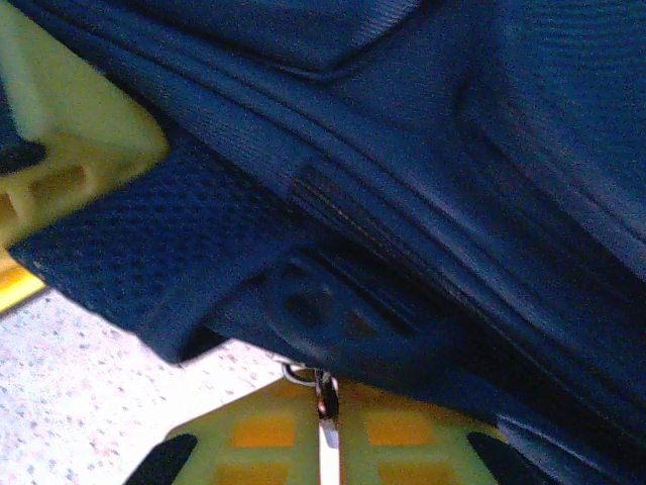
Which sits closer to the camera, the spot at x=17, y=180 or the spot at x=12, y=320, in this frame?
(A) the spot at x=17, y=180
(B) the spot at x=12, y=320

(A) the spot at x=17, y=180

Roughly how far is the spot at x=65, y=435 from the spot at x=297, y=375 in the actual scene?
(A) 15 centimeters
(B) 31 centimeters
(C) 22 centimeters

(A) 15 centimeters

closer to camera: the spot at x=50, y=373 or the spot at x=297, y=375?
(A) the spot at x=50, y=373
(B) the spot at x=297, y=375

(B) the spot at x=297, y=375

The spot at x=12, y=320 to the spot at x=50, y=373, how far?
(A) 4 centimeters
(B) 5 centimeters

(A) 4 centimeters

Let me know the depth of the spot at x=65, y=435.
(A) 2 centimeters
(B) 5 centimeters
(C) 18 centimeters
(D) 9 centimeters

(C) 18 centimeters

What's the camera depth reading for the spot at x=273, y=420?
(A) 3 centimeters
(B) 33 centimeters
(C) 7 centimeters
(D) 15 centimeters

(C) 7 centimeters

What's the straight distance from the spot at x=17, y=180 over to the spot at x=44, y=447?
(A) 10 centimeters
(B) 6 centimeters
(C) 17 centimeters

(C) 17 centimeters

